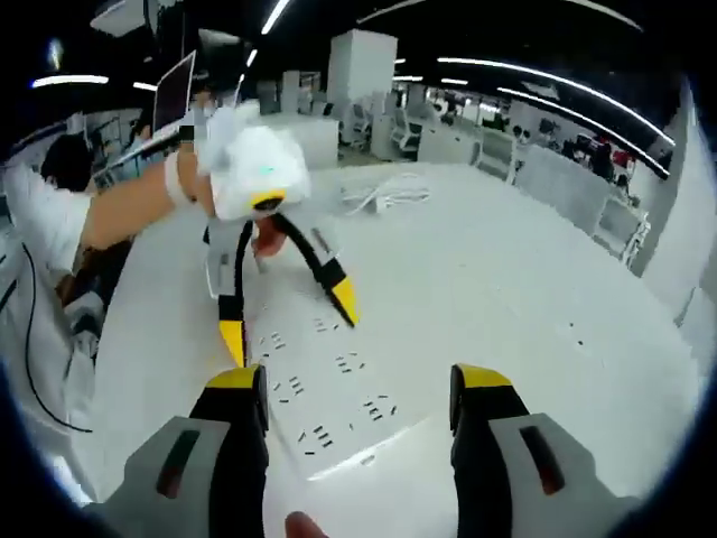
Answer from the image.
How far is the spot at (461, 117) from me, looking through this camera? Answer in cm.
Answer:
Roughly 349.2 cm.
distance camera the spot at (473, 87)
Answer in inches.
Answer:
Roughly 129.6 in.
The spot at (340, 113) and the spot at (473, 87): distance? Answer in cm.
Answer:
Roughly 283.9 cm.
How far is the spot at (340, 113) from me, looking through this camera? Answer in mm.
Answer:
Roughly 4107 mm.
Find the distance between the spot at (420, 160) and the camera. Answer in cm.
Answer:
Roughly 276.2 cm.
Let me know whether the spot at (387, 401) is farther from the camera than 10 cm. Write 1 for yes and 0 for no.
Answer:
1
